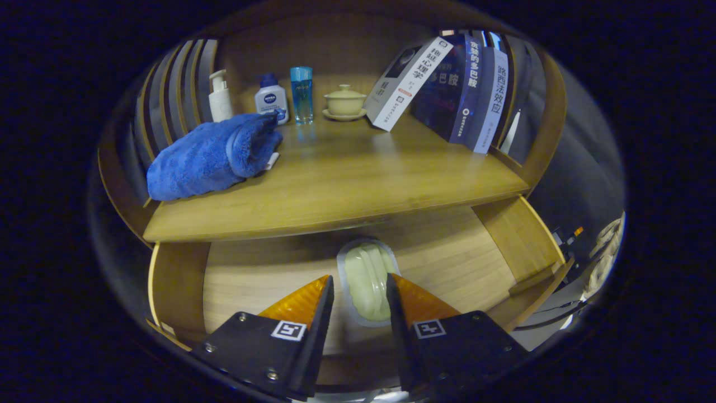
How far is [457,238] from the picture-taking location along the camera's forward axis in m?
0.265

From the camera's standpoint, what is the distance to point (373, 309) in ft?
0.571

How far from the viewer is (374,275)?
20.3cm

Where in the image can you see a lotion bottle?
(271, 99)

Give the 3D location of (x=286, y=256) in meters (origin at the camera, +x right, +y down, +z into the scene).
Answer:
(-0.105, 0.074, 0.231)

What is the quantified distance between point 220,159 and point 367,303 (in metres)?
0.229

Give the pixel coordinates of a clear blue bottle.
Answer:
(301, 94)

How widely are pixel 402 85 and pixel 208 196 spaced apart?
0.318 metres

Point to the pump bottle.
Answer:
(220, 96)

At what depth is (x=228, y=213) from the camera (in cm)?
13.9

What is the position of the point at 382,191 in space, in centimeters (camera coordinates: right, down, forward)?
(1.9, -1.9, 16.9)

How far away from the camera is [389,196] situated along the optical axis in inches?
6.47

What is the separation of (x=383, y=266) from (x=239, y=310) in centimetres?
20.8

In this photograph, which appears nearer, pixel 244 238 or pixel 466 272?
pixel 244 238

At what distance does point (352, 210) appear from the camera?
149 millimetres

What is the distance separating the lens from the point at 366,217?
0.147m

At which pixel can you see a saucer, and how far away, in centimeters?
[344,117], 30.3 centimeters

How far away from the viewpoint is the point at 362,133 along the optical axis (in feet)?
0.900

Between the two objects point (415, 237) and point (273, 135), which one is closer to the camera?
point (273, 135)

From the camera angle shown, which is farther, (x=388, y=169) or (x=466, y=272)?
(x=466, y=272)

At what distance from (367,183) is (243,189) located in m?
0.131
